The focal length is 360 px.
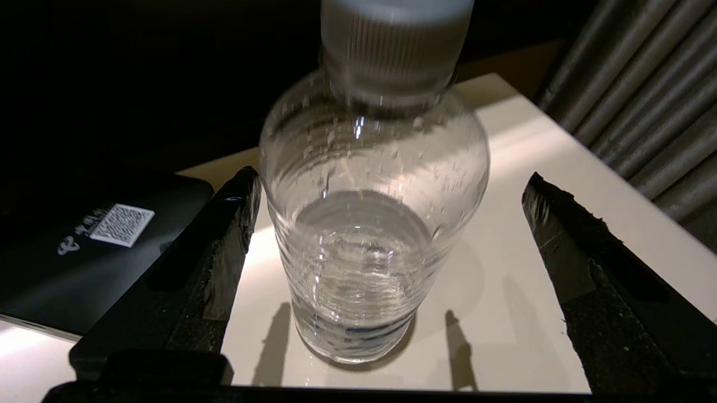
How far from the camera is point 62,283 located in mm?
209

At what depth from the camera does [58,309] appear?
0.659 feet

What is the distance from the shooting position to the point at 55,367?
194 millimetres

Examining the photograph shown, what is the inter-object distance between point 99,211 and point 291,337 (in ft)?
0.504

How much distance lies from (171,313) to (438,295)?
0.199 metres

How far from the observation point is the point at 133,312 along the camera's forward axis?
67 mm

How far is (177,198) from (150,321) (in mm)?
205

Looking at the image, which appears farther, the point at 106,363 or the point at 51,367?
the point at 51,367

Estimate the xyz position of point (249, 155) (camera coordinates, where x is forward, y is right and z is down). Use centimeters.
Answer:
(31.5, -9.7, -4.1)

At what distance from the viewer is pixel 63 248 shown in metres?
0.221

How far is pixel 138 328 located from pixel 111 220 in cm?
21.0

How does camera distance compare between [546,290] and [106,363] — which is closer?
[106,363]

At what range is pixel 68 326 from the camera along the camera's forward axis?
0.646 feet

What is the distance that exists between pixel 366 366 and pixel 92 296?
0.163m

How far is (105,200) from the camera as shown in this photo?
243 millimetres

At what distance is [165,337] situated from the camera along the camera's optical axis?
62 mm

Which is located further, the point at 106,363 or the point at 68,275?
the point at 68,275

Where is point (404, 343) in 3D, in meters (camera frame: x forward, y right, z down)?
(0.217, 0.027, 0.085)

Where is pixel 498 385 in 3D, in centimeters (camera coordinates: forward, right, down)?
(20.5, 7.9, 10.5)

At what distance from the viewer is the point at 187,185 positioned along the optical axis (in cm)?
25.6
